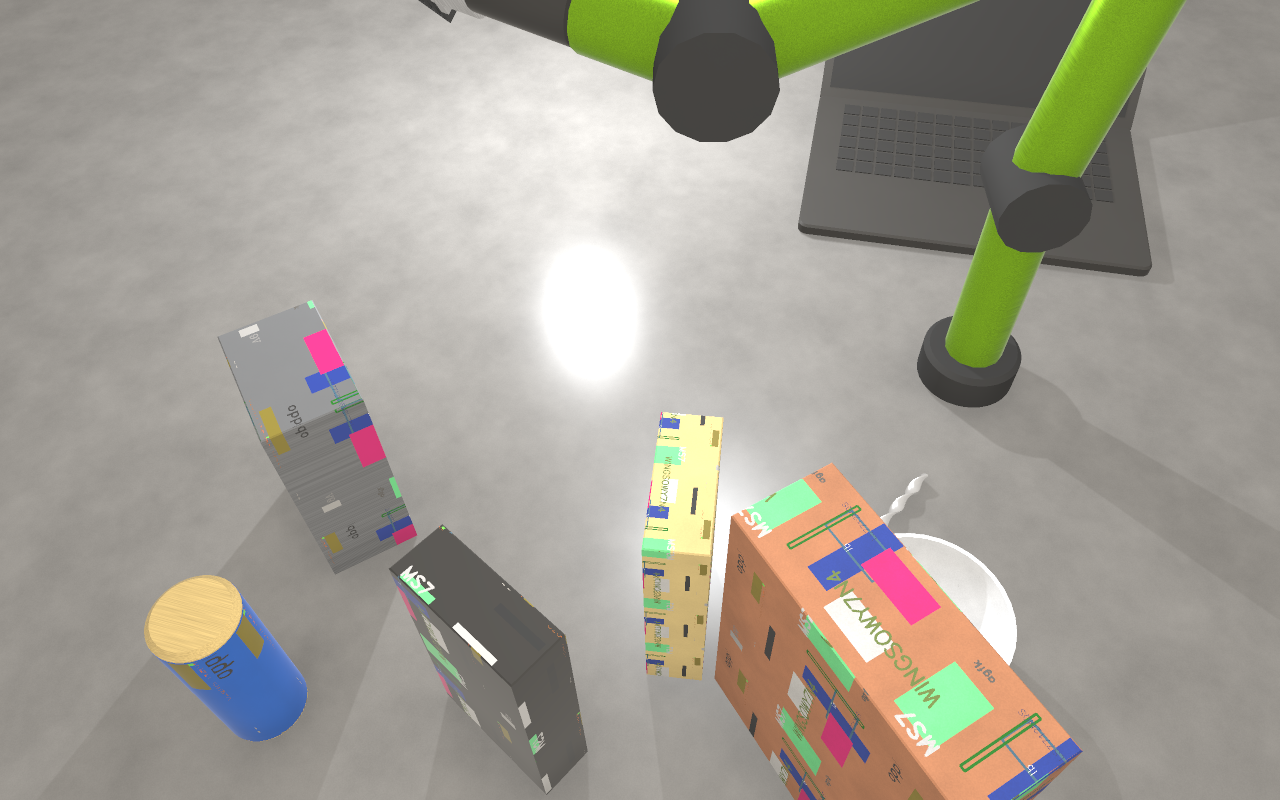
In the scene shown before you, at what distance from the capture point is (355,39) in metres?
1.140

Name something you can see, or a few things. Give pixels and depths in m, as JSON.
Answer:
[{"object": "can", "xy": [226, 657], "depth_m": 0.533}]

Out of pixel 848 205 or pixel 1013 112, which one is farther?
pixel 1013 112

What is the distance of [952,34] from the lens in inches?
38.86

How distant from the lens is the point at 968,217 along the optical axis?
2.964 feet

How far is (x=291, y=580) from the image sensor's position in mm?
693

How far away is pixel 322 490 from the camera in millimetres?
624

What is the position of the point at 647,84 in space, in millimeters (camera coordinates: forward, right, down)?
(1070, 8, -353)

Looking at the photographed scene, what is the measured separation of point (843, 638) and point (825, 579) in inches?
1.19

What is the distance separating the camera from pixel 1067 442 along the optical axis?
0.755m

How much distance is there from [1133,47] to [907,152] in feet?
1.404

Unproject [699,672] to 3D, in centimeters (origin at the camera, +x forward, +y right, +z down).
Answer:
(62.9, 3.9, 17.9)

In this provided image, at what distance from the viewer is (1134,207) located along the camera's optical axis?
35.72 inches

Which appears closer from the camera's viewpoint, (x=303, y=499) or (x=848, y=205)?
(x=303, y=499)

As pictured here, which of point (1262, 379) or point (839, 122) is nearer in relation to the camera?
point (1262, 379)

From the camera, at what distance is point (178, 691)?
0.643 meters

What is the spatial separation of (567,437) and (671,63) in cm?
38.8

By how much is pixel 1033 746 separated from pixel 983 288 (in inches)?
15.10
